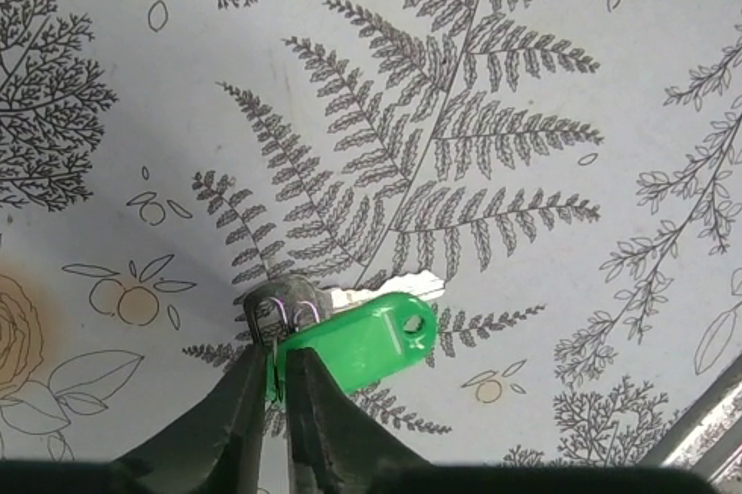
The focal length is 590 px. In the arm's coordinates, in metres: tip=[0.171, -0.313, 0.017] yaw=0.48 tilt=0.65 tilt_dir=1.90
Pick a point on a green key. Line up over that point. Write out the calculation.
Green key: at (362, 340)
Going straight down, the gripper lands at: (270, 355)
Offset right in the picture ≈ 0.024 m
Offset up in the picture ≈ 0.003 m
Picture right, in the arm's axes = (cos(yaw), sin(yaw)) = (cos(0.48), sin(0.48)) = (0.887, 0.462)
Picture up, in the arm's axes = (-sin(yaw), cos(yaw)) = (-0.462, 0.887)
Move = offset right × picture right + offset up × picture up = 0.024 × (0.887, 0.462) + 0.003 × (-0.462, 0.887) = (0.020, 0.014) m
New position = tip + move = (0.171, -0.313) + (0.020, 0.014) = (0.191, -0.299) m
Distance to move = √(0.020² + 0.014²) = 0.024 m
Lined up before the move (within 0.02 m)? 0.024 ≥ 0.02, so no
